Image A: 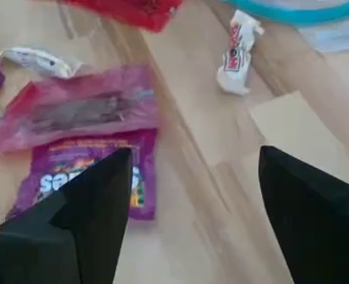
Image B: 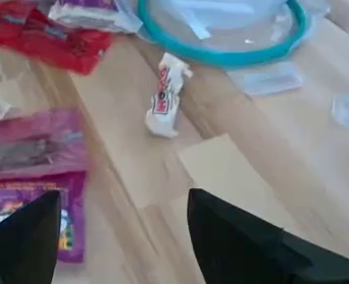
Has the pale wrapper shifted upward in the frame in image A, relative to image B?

yes

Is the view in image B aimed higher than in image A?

yes

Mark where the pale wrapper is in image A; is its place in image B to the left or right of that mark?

left

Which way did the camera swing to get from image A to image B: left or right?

right

